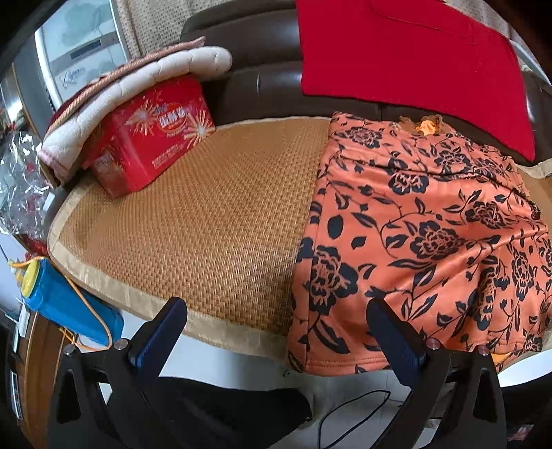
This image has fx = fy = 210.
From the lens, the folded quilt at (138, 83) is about 0.243 m away.
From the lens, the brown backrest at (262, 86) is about 0.468 m away.
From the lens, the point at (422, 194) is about 0.239 m away.
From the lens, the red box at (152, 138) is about 0.345 m away.
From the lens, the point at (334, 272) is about 0.197 m away.
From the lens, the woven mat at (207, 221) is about 0.268 m away.
